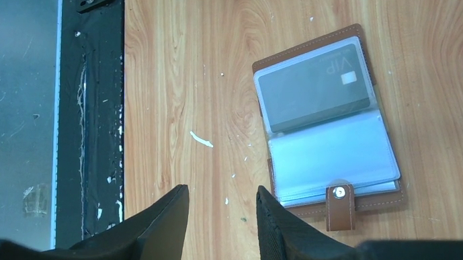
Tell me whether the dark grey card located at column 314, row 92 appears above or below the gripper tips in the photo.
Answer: above
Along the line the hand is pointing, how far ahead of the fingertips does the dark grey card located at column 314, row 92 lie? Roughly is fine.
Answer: 12 centimetres
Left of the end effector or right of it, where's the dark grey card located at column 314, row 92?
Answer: right
